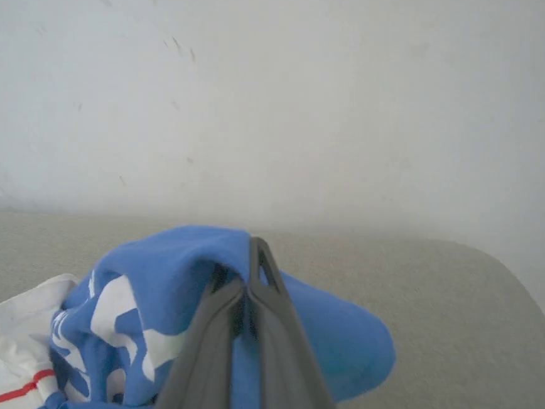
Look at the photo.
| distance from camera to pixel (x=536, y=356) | 298 mm |
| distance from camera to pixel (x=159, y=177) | 503 mm |
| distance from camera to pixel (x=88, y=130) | 456 mm |
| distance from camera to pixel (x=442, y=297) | 344 mm |
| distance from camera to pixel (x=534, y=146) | 435 mm |
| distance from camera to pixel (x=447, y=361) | 283 mm |
